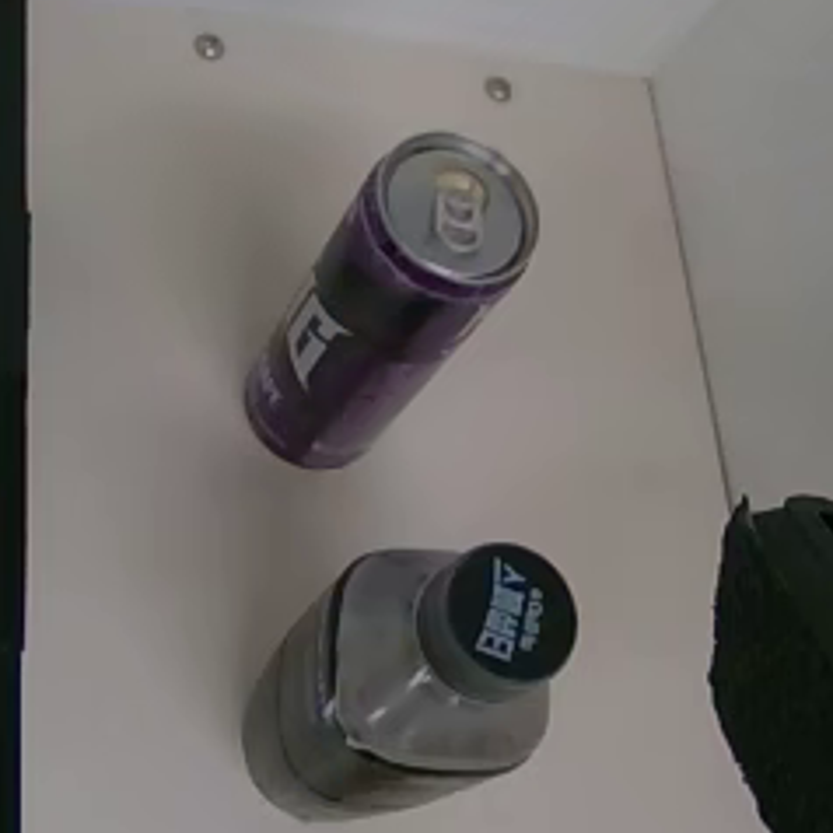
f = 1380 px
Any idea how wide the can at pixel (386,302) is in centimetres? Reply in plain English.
Around 5.3 centimetres, I'd say.

